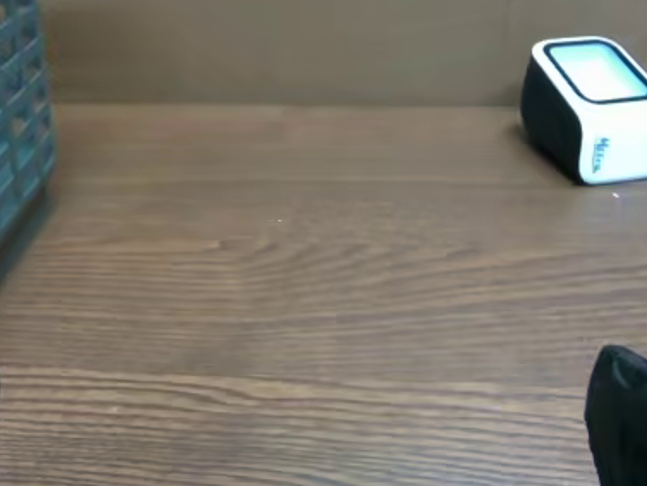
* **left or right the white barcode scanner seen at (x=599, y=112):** right
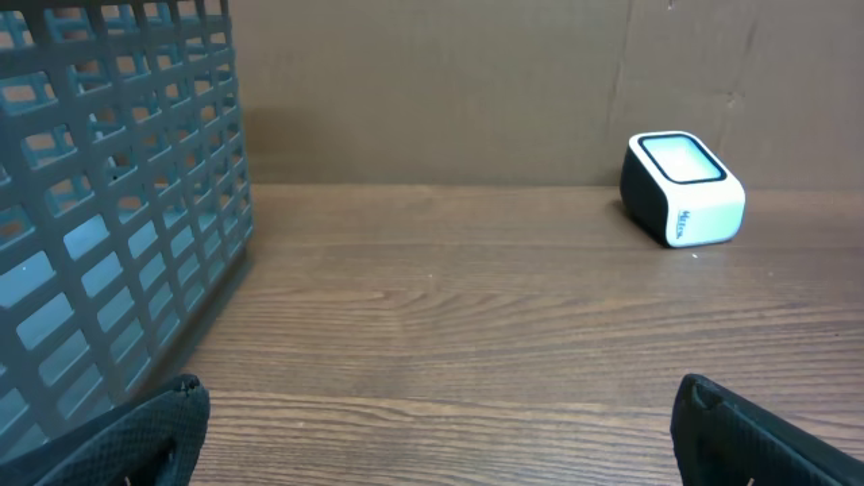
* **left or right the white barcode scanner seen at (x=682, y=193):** right
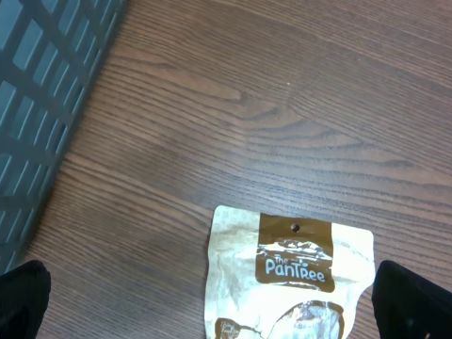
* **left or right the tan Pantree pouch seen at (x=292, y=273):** right
